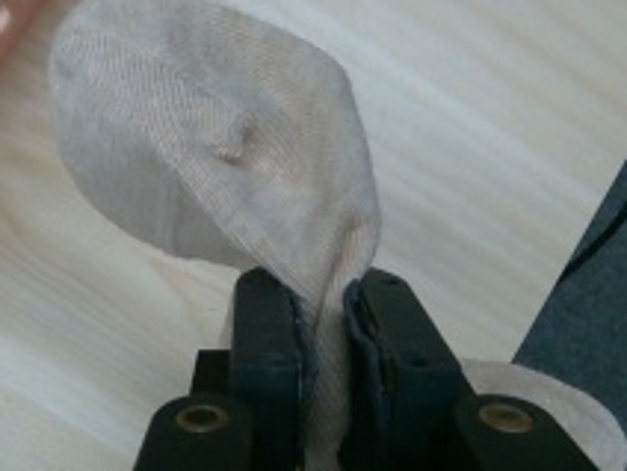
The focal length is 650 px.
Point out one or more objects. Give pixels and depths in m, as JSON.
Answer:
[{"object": "beige sock", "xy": [226, 146], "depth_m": 0.112}]

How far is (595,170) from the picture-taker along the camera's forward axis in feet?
0.93

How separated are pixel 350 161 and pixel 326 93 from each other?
1.5 cm

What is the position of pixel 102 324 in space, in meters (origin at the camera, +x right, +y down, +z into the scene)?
(-0.082, 0.034, 0.240)

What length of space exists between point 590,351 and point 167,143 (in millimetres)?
1055

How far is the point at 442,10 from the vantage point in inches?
10.80

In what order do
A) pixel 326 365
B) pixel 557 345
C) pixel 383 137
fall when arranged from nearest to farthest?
1. pixel 326 365
2. pixel 383 137
3. pixel 557 345

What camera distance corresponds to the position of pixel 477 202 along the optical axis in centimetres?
27.2

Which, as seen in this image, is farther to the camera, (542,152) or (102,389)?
(542,152)

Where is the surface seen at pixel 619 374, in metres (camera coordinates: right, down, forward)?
(0.483, 0.222, 1.047)

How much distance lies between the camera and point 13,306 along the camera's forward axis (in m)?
0.23

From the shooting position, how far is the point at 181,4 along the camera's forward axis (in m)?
0.13

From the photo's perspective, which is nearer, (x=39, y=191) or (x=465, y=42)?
(x=39, y=191)

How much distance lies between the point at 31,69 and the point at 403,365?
0.22 m

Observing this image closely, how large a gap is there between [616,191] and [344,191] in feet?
3.46

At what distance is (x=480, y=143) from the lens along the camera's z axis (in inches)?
10.78

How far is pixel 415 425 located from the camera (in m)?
0.08

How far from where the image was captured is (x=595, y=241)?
1.05 metres
